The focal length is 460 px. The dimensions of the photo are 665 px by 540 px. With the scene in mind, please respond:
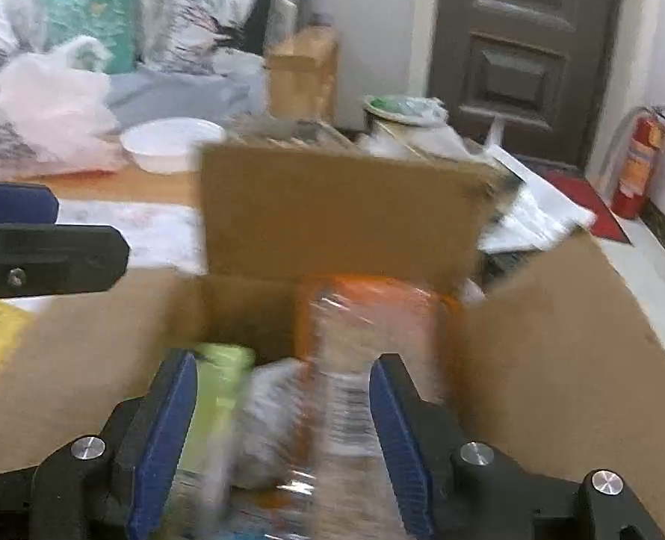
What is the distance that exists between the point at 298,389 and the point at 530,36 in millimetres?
2081

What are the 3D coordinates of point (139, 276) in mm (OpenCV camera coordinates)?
(-94, 4, 212)

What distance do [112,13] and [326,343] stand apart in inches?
67.76

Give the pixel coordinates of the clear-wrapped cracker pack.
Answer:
(354, 411)

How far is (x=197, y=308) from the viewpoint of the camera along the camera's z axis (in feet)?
0.732

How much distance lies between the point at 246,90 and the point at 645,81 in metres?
1.692

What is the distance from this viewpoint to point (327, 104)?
1537 millimetres

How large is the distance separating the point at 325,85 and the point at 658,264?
4.564ft

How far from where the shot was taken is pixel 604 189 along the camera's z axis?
1.848 meters

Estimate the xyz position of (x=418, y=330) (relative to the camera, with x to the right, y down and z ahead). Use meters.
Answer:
(0.037, 0.026, 0.192)

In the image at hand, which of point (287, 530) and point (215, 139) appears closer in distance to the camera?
point (287, 530)

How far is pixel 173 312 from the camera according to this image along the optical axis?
0.198 m

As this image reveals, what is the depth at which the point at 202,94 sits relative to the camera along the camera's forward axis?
125.0 cm

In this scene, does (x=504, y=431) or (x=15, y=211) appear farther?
(x=504, y=431)

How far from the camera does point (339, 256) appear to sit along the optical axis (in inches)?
8.13

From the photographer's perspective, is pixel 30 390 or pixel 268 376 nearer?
pixel 30 390

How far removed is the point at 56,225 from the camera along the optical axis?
0.339 feet

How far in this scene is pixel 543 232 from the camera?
1.570 ft
